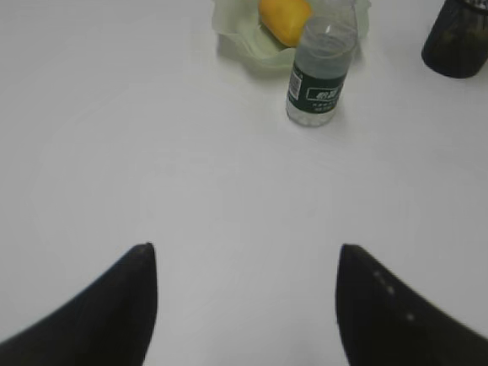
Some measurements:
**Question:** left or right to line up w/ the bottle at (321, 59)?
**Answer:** Right

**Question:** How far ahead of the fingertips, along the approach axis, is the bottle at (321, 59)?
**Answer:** 31.3 centimeters

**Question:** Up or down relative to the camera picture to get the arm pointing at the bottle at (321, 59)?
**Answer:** Up

